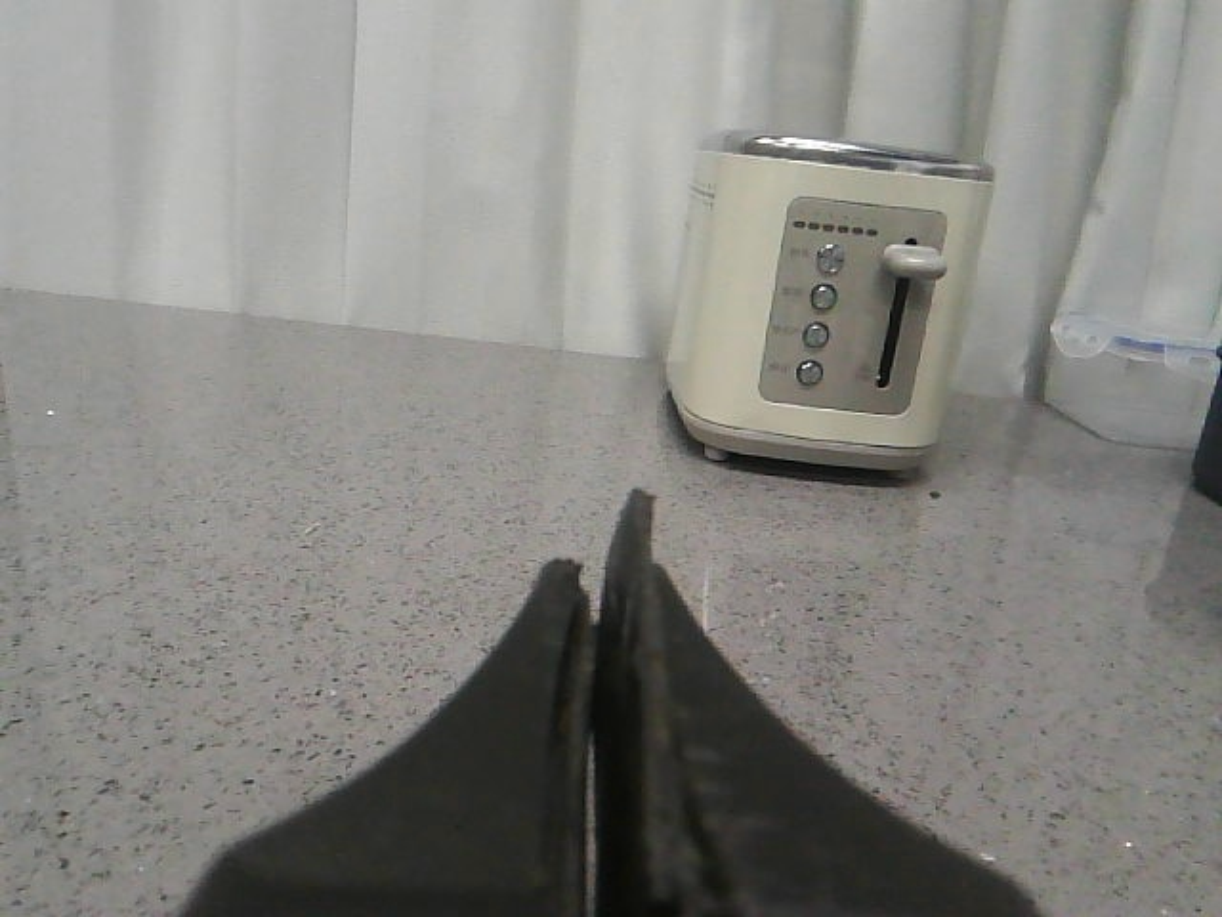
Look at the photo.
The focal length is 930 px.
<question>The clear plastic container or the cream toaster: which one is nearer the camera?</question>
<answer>The cream toaster</answer>
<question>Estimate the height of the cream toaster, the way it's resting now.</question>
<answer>Approx. 6.8 inches</answer>
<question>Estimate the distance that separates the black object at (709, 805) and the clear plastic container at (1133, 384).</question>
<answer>Approx. 27.6 inches</answer>
